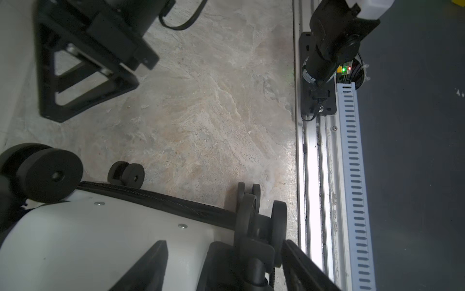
- distance, fingertips to the wheel @ x=49, y=174: 21.7 cm
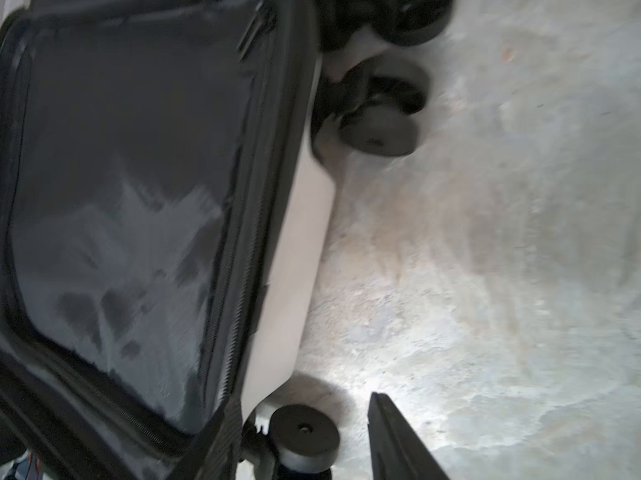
- distance, fingertips to the suitcase @ x=150, y=189: 16.0 cm
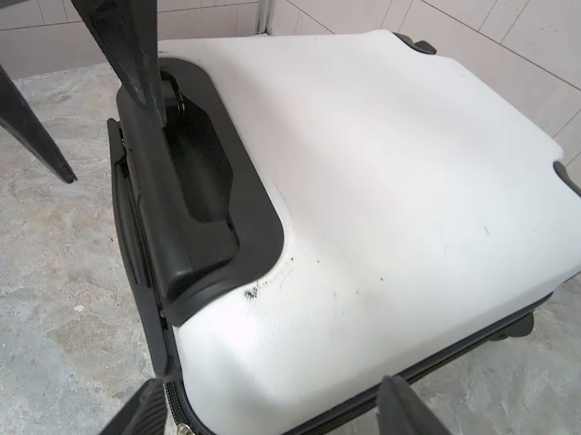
- distance, fingertips to the suitcase @ x=356, y=219: 11.4 cm
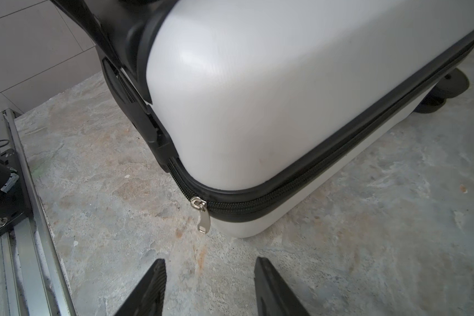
- distance, fingertips to the suitcase @ x=260, y=81: 8.5 cm
